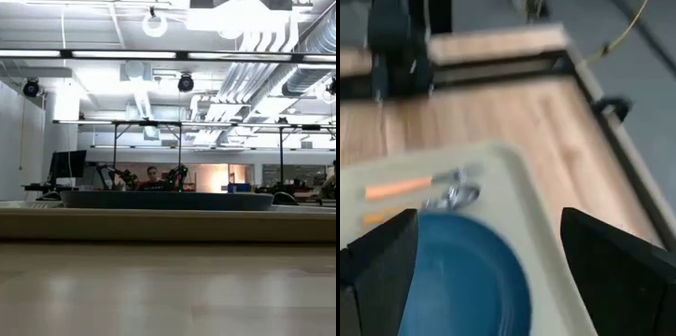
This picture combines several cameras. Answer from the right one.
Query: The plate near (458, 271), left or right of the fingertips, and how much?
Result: left by 2.0 cm
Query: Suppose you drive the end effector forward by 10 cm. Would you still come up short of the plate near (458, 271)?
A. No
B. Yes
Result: B
